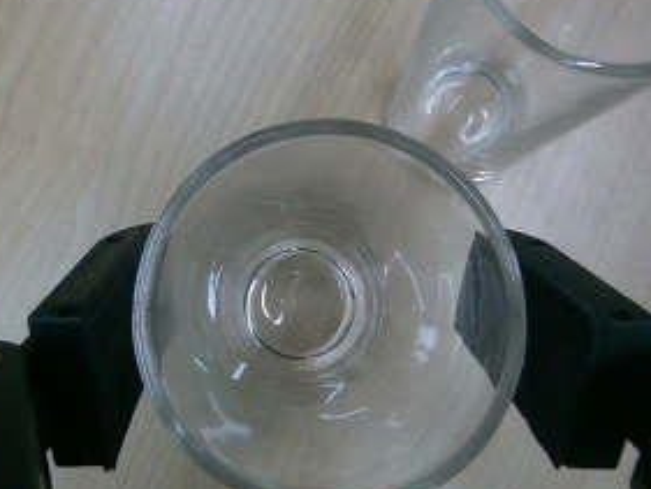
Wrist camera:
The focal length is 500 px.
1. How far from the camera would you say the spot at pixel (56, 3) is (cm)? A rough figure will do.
21
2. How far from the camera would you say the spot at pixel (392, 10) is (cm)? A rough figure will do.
22
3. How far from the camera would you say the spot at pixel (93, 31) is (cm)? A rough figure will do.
21
